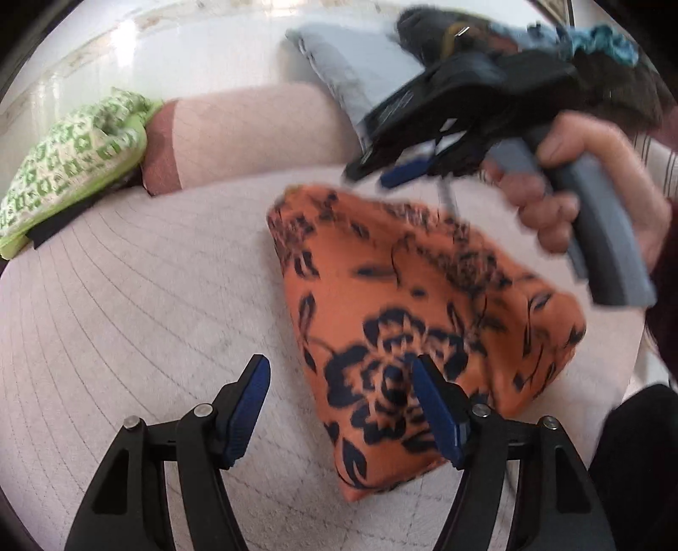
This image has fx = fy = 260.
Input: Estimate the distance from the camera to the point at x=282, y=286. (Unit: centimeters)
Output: 26.1
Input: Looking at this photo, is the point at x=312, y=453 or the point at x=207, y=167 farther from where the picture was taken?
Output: point at x=207, y=167
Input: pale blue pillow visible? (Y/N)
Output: Y
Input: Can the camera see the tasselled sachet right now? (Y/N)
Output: N
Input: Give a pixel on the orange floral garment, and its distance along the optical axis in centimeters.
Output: x=403, y=297, 16.6cm
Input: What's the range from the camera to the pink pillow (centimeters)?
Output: 48.9
